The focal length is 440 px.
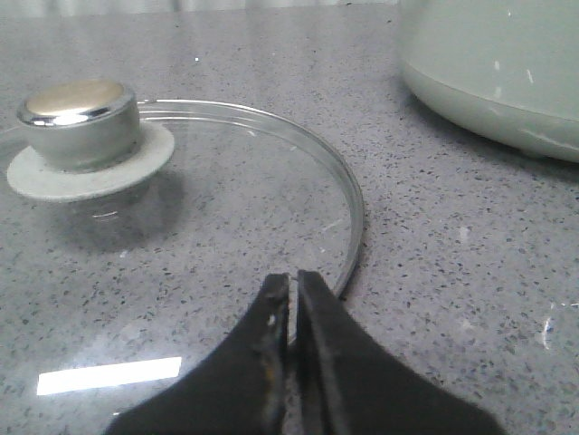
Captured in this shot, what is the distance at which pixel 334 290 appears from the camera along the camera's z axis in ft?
0.587

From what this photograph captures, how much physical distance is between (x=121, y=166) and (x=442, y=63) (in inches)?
7.11

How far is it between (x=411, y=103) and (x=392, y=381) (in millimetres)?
300

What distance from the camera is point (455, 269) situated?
192 mm

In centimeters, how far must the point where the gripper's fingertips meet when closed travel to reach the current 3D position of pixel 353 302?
6.8

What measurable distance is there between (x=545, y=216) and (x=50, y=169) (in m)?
0.231

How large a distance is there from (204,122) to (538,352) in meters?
0.243

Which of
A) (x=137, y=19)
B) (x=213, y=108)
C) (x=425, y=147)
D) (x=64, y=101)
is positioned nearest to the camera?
(x=64, y=101)

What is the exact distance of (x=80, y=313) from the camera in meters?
0.175

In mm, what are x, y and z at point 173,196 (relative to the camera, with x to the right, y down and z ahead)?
(-63, -2, 241)

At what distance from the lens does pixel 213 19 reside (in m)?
0.569

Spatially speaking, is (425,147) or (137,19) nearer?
(425,147)

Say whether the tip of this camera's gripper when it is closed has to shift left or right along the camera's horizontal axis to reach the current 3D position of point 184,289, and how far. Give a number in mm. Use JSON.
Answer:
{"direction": "left", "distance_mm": 43}

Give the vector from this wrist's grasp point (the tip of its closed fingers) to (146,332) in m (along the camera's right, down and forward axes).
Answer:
(-0.053, 0.016, 0.051)

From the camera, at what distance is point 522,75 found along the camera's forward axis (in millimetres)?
220

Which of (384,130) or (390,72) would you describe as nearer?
(384,130)

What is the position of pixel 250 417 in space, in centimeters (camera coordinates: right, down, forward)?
(-0.5, 2.6, 5.3)

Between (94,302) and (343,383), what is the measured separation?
0.145 metres

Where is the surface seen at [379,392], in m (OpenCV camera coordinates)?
(0.012, 0.026, 0.061)

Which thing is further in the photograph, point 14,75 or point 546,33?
point 14,75

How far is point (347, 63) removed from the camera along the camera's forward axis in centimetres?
41.7

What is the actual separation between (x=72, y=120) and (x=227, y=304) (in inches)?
3.78

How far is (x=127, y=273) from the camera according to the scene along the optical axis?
0.192 m

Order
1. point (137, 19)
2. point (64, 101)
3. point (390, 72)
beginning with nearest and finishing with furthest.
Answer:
point (64, 101) < point (390, 72) < point (137, 19)

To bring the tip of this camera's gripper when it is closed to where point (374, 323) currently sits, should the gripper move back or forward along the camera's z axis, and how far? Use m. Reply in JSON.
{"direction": "forward", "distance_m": 0.054}

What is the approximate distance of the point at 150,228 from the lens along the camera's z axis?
8.56 inches

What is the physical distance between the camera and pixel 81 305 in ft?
0.585
